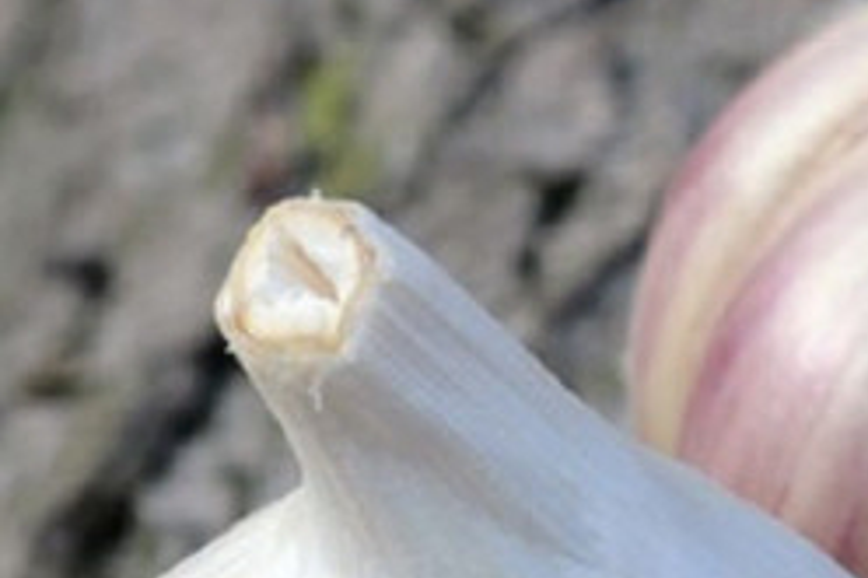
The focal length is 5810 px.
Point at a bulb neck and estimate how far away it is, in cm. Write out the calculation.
Location: (411, 408)
Edge pixels: (253, 229), (565, 562)
Apparent size = √((565 - 253)² + (562 - 229)²) = 456 px
Actual size ≈ 1.7 cm
Distance from the camera = focal length · actual size / apparent size = 5810 · 1.7 / 456 = 21.7 cm
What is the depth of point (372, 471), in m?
0.216
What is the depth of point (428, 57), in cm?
33.3
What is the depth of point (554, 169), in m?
0.319
